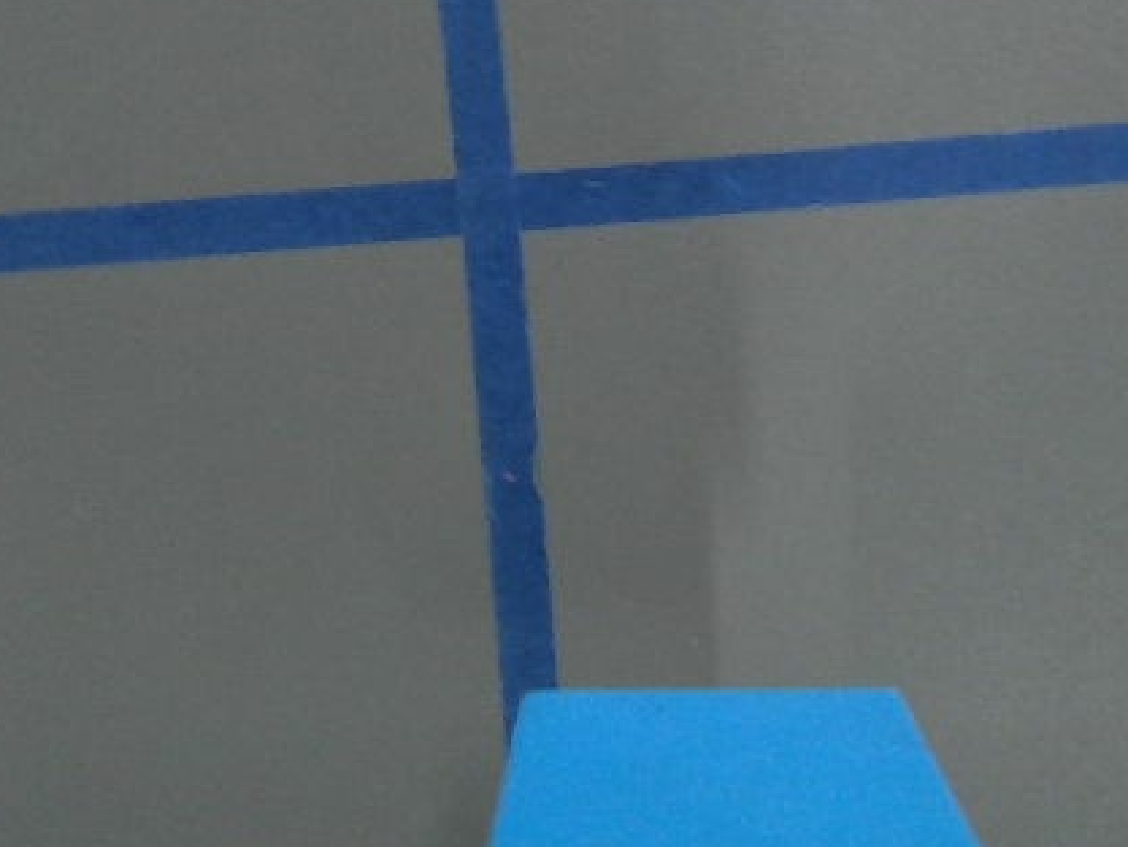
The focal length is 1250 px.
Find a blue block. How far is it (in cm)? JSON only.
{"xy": [639, 791], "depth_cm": 13.6}
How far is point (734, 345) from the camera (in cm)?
21.6
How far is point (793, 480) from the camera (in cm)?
21.7
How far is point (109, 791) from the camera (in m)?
0.221
